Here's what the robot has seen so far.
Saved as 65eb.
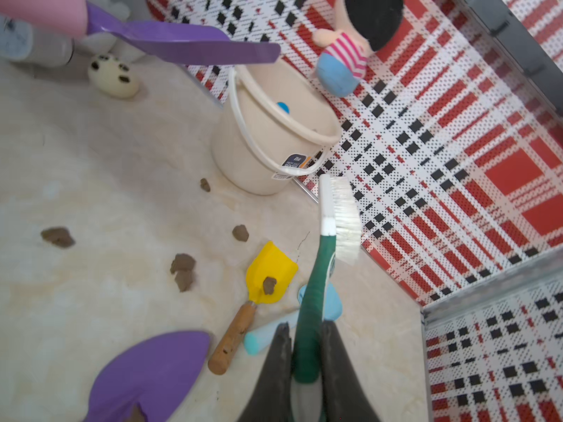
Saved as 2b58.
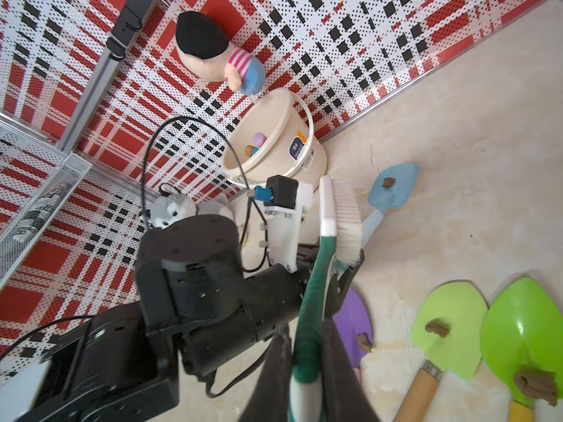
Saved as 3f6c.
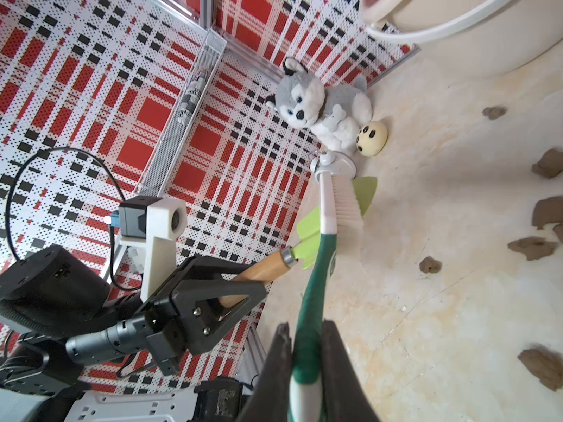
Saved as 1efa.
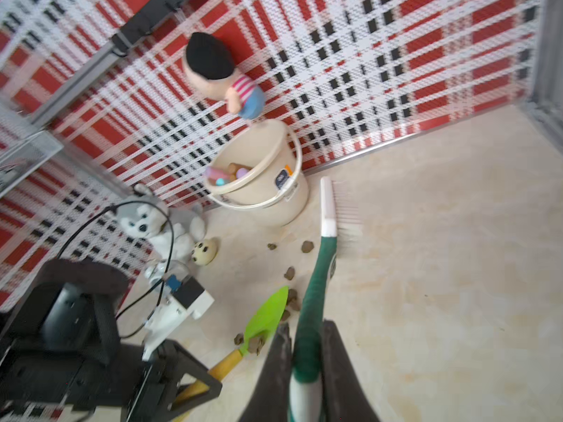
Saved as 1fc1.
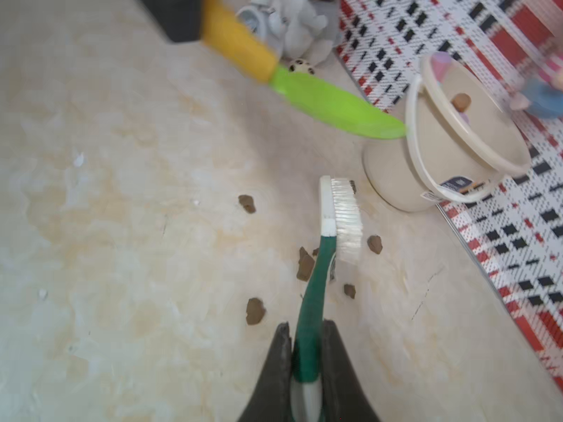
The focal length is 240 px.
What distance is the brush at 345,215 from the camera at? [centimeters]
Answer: 16.2 cm
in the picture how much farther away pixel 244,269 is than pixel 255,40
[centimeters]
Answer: 16.0 cm
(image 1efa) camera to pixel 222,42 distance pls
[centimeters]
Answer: 47.1 cm
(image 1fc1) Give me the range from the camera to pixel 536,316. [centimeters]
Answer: 44.3 cm
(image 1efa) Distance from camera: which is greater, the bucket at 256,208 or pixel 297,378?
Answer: the bucket at 256,208
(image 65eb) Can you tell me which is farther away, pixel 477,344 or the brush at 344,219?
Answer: pixel 477,344
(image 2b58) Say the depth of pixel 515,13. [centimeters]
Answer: 41.1 cm
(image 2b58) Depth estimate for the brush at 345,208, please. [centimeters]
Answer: 17.0 cm
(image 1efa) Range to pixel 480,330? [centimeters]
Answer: 27.6 cm
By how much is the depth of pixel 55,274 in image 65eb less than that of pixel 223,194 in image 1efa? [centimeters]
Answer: 23.3 cm
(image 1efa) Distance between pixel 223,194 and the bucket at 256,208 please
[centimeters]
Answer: 7.1 cm
